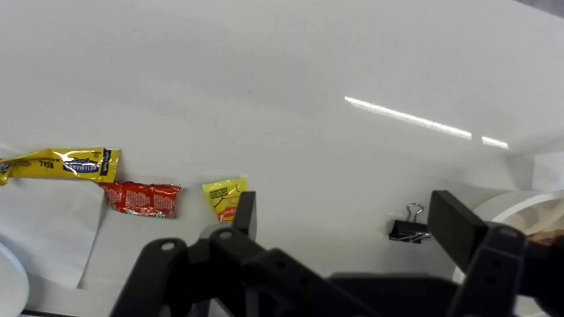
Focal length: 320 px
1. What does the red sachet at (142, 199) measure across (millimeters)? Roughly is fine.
28 mm
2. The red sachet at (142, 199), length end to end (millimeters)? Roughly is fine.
61 mm
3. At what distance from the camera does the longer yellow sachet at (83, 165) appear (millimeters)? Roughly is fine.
262 mm
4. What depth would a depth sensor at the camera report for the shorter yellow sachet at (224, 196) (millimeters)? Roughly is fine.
285 mm
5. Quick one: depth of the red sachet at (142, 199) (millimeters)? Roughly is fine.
276 mm
